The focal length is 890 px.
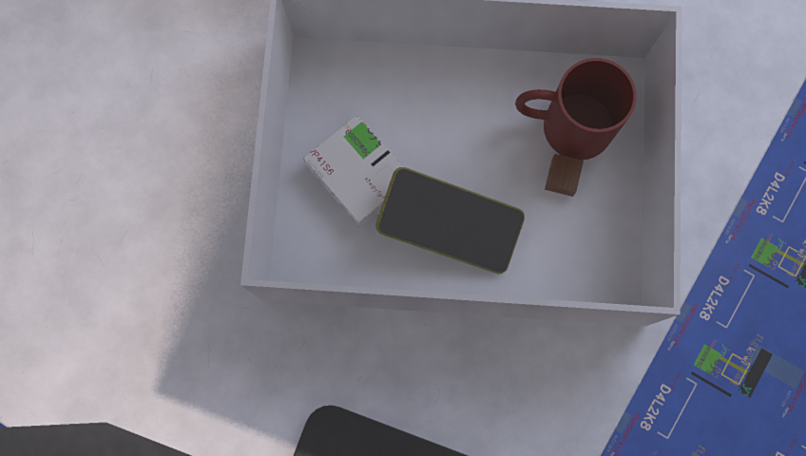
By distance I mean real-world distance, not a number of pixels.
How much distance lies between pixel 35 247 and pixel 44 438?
38.9 centimetres

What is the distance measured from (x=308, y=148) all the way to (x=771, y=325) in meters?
1.123

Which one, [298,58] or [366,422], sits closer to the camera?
[366,422]

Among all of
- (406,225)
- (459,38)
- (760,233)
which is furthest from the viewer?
(760,233)

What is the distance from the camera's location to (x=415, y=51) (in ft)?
3.218

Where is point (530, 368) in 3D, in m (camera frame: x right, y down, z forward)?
(0.131, 0.144, 0.914)

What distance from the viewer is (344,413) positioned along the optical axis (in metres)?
0.898

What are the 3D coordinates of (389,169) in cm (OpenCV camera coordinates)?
(-1.4, -6.1, 92.6)

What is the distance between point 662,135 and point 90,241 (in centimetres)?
60.3

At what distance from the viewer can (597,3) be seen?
86.4 cm

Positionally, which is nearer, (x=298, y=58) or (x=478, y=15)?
(x=478, y=15)

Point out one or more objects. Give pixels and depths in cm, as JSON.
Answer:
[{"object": "phone", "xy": [450, 220], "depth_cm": 90.5}, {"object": "mug", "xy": [588, 104], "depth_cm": 96.3}]

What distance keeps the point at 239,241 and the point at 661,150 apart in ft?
1.458

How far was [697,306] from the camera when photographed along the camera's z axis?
1704 millimetres

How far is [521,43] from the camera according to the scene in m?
0.961

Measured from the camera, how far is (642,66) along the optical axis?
0.975 meters

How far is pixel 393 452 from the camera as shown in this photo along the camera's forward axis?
0.890 metres

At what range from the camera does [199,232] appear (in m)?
0.946
